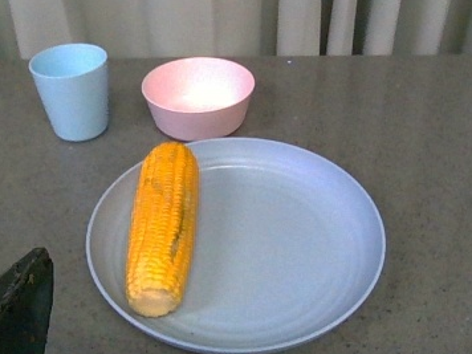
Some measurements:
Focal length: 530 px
Q1. To tow the corn closer to the centre of the photo, which side of it should the rope be tied to, right or left?
A1. right

Q2. Taking min over x of the image's centre point and the corn, which would be picked, the object or the centre?
A2. the object

